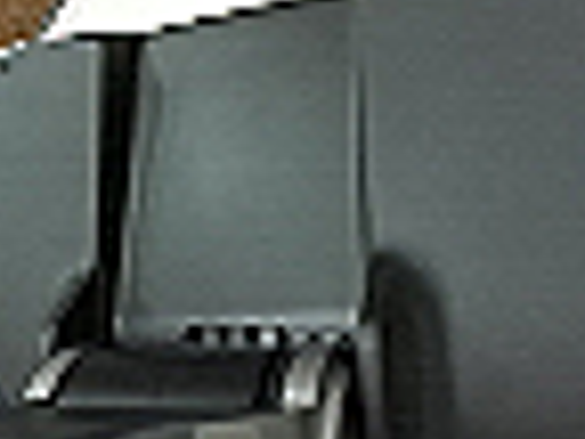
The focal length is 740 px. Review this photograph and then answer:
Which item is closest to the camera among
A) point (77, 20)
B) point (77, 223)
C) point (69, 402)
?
point (69, 402)

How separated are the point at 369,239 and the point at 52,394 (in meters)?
0.196

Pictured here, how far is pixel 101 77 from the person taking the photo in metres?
0.537

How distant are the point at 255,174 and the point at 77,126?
5.60 inches

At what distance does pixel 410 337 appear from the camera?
40.3 cm

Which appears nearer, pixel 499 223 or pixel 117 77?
pixel 499 223

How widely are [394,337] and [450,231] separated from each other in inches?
2.67

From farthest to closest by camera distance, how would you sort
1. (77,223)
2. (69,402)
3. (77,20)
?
(77,20)
(77,223)
(69,402)

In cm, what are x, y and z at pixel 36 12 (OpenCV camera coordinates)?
(-32.7, -26.6, 90.3)

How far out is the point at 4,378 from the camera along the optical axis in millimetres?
515

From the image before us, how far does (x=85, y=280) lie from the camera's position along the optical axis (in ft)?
1.665

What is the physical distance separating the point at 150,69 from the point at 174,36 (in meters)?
0.031

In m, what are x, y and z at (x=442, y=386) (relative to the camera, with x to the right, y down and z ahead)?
(0.077, 0.087, 0.399)

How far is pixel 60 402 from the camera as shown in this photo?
353 millimetres

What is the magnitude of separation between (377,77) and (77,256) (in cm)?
24.2

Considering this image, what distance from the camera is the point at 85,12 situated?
0.837 meters

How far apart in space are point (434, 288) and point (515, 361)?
5.4 centimetres

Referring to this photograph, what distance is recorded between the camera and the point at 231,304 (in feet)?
1.626

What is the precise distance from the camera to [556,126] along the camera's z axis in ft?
1.374

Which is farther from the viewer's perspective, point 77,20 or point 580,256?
point 77,20

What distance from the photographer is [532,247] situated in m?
0.410

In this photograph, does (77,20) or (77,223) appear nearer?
(77,223)

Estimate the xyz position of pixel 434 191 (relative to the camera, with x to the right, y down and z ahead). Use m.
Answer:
(0.079, -0.016, 0.427)
